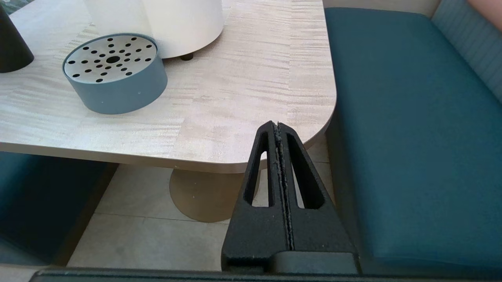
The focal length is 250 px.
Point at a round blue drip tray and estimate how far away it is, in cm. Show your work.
Pixel: (113, 72)
Edges: (73, 88), (161, 59)
Size in pixels = √((161 − 73)² + (88 − 59)²) = 93 px
True size ≈ 11.3 cm
Depth = focal length × true size ÷ size in pixels = 250 × 11.3 ÷ 93 = 30.4 cm
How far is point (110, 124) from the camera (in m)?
0.317
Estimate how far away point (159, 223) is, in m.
0.987
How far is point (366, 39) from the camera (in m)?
1.047
